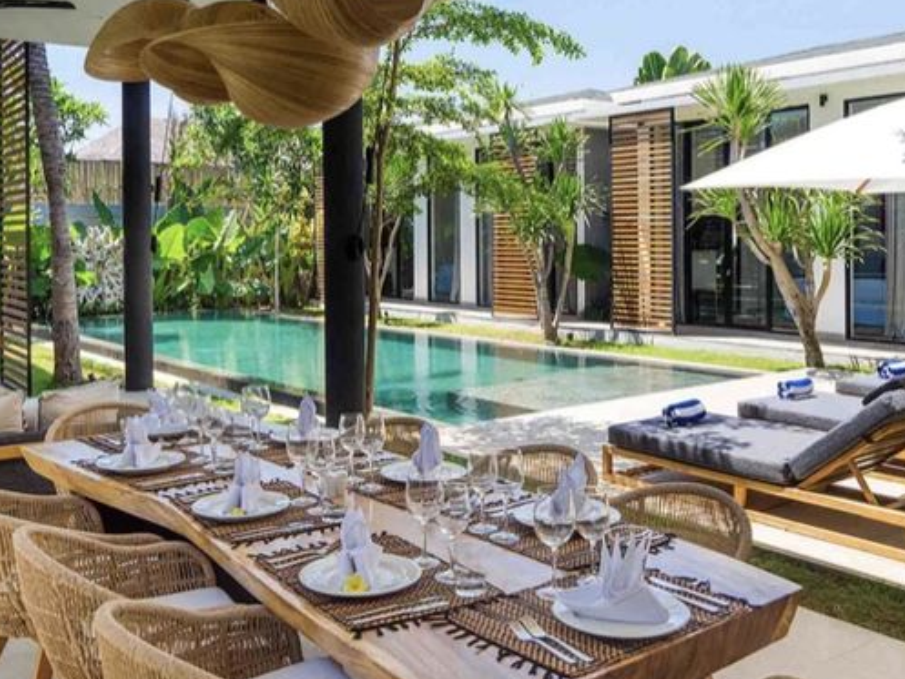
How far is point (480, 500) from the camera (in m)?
2.801
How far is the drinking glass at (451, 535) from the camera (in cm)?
247.7
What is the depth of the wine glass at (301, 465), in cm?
318.9
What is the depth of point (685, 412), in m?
6.117
